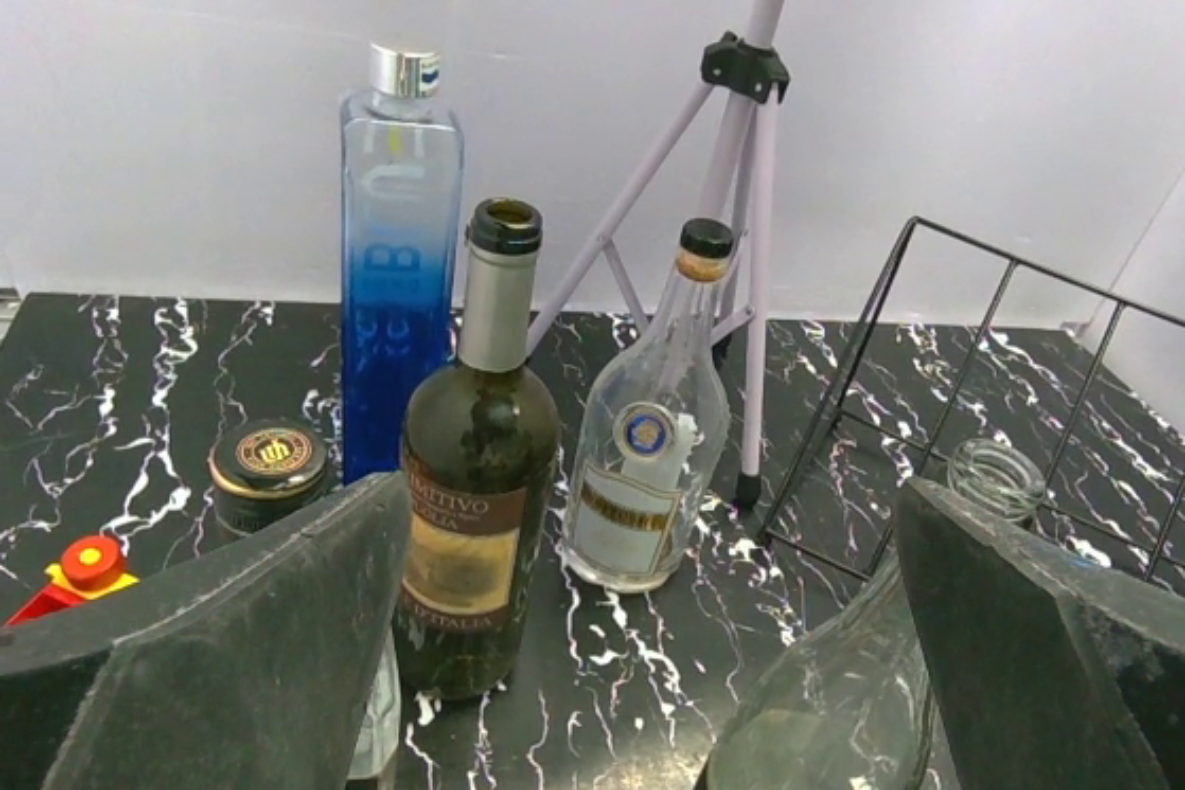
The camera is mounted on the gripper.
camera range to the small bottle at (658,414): 47.7 cm
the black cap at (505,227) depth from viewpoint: 32.3 cm
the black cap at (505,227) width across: 2.8 cm
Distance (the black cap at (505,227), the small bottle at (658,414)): 18.1 cm
